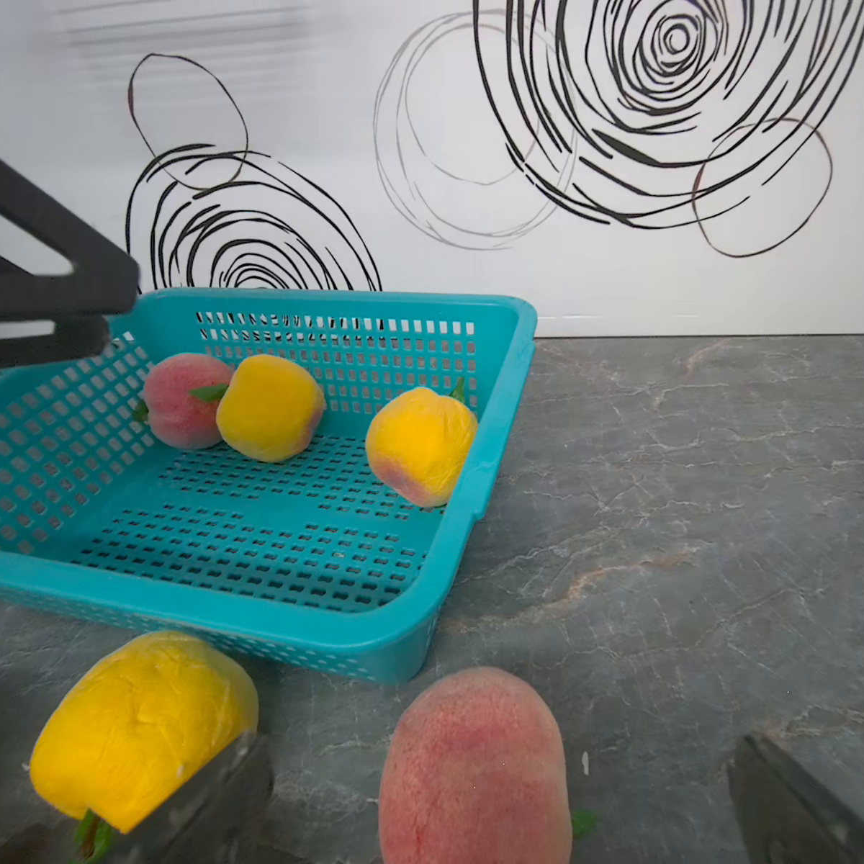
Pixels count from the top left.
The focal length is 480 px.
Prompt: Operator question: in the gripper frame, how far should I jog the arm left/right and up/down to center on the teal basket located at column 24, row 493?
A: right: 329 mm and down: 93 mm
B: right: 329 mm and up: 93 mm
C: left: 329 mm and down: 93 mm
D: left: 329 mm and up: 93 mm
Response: C

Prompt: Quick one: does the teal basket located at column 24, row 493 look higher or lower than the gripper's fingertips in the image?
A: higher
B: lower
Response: A

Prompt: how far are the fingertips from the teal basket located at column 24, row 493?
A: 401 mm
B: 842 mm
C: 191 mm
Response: A

